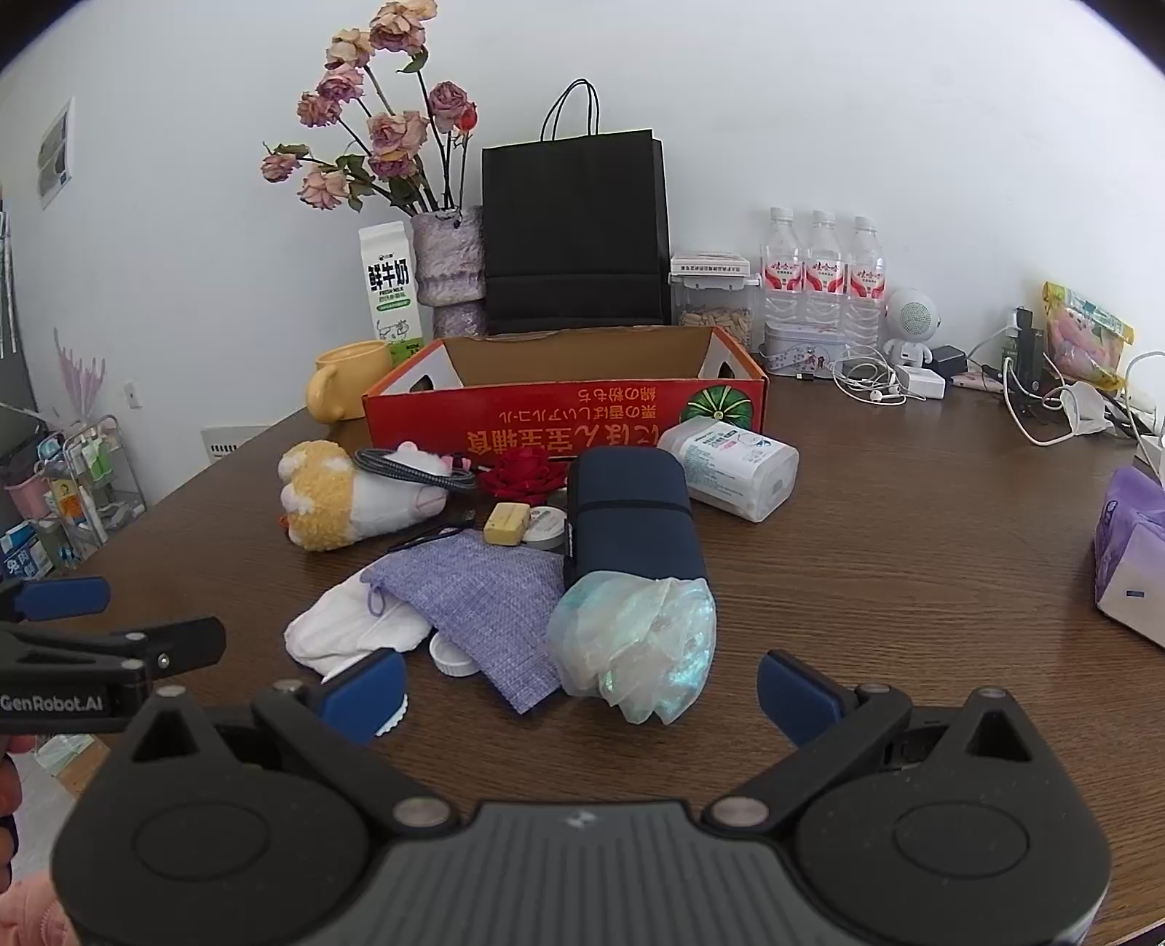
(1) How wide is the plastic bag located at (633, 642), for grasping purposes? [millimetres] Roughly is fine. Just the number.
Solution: 65
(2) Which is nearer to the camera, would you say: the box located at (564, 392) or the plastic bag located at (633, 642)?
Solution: plastic bag
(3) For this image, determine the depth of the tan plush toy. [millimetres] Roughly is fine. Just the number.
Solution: 324
